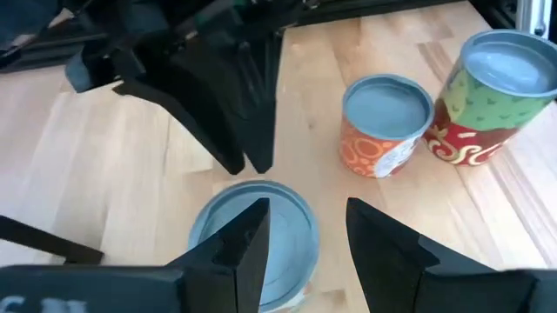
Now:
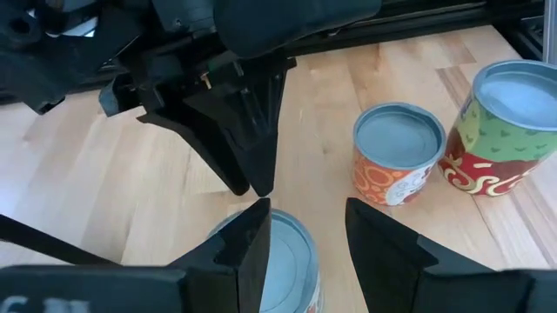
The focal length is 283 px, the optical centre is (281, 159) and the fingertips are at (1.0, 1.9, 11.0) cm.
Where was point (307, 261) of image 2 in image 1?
[306, 234]
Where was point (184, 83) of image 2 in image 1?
[168, 48]
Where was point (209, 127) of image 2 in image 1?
[198, 95]
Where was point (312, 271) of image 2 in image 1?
[312, 247]
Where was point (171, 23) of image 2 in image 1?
out of view
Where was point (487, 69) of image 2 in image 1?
[474, 39]
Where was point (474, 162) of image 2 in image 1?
[459, 132]
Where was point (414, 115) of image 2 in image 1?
[402, 86]
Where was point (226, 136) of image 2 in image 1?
[220, 102]
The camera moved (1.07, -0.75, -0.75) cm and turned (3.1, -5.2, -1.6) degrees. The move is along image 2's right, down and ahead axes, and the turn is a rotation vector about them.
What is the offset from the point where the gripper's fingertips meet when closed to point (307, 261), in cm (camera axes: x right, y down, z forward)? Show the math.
Match in image 1: (306, 234)
Lens distortion: small
With the camera's turn undone = (306, 234) rotated by (-3.1, 5.2, 1.6) degrees = (330, 253)
Shift in x = 330 - 307 = 23 px
Pixels from centre = 330 - 281 = 49 px
Depth = (focal length · move right - pixels from centre · move ahead) / shift = (283 · 1.07 - 49 · (-0.75)) / 23 = (302.81 - (-36.75)) / 23 = 339.56 / 23 = 14.8 cm
Right of the camera = (x - centre x) · depth / focal length = (307 - 281) · 14.8 / 283 = 1.4 cm
Down from the camera = (y - centre y) · depth / focal length = (261 - 159) · 14.8 / 283 = 5.3 cm
Offset = (right, down, depth) - fingertips = (1.4, 5.3, 14.8) - (1.0, 1.9, 11.0) = (0.4, 3.4, 3.8) cm
Between the fingers? no
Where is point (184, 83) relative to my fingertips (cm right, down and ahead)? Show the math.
Match in image 1: (168, 48)
Lens distortion: small
With the camera's turn undone = (168, 48) rotated by (-3.1, 5.2, 1.6) degrees = (201, 66)
Shift in x = 201 - 184 = 17 px
Pixels from centre = 201 - 281 = -80 px
Depth = (focal length · move right - pixels from centre · move ahead) / shift = (283 · 1.07 - (-80) · (-0.75)) / 17 = (302.81 - 60) / 17 = 242.81 / 17 = 14.3 cm
Right of the camera = (x - centre x) · depth / focal length = (184 - 281) · 14.3 / 283 = -4.9 cm
Down from the camera = (y - centre y) · depth / focal length = (83 - 159) · 14.3 / 283 = -3.8 cm
Offset = (right, down, depth) - fingertips = (-4.9, -3.8, 14.3) - (1.0, 1.9, 11.0) = (-5.9, -5.7, 3.3) cm
Between the fingers? no
